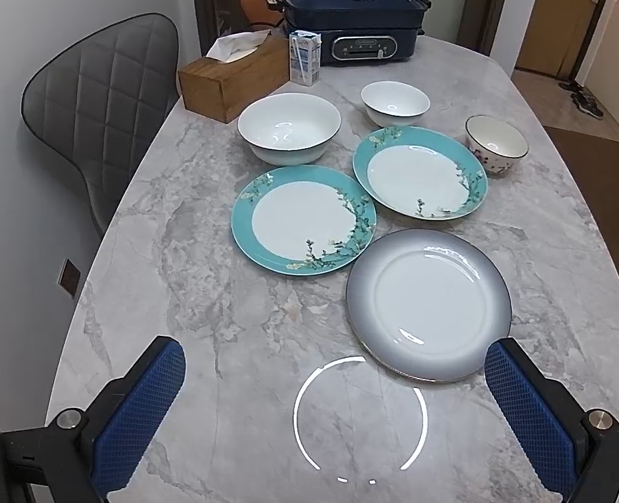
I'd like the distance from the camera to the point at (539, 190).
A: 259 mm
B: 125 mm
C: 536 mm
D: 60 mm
C
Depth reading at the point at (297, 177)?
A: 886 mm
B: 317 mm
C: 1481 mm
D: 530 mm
D
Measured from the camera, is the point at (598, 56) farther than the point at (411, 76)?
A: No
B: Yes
B
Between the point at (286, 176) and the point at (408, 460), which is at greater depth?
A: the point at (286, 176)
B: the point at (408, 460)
A
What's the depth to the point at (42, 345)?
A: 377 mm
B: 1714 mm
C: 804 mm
C
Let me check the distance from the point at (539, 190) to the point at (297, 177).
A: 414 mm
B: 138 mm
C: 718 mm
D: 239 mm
A
